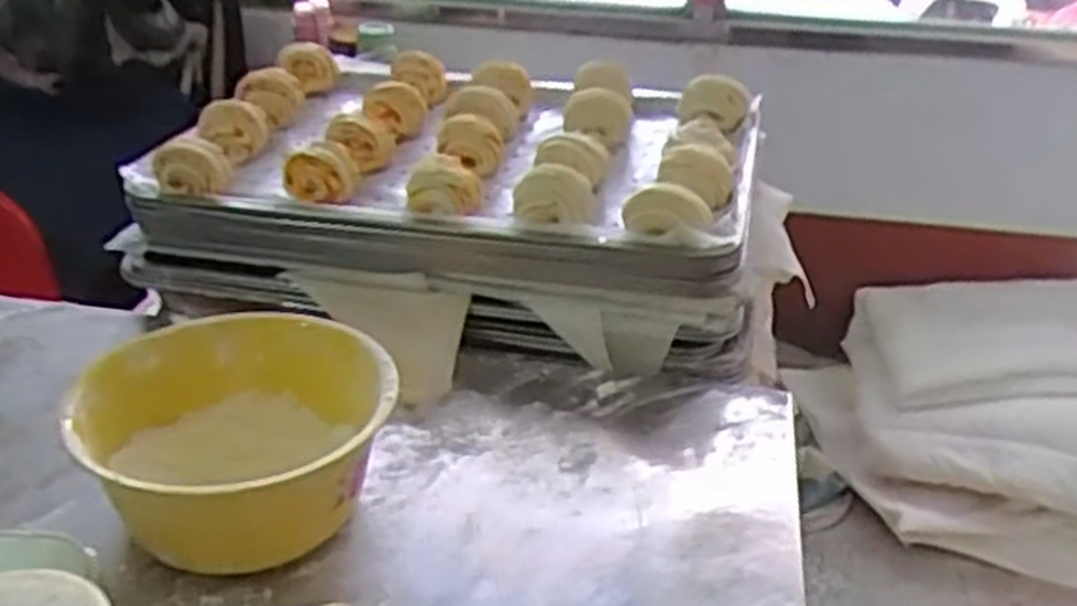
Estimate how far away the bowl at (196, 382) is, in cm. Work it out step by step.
Opposite edges: (63, 405), (396, 405)
Physical size: about 22.4 cm
Size in the image = 396 - 63 = 333 px
Focal length: about 1030 px
Depth = focal length * physical size / size in the image = 1030 * 22.4 / 333 = 69.3 cm
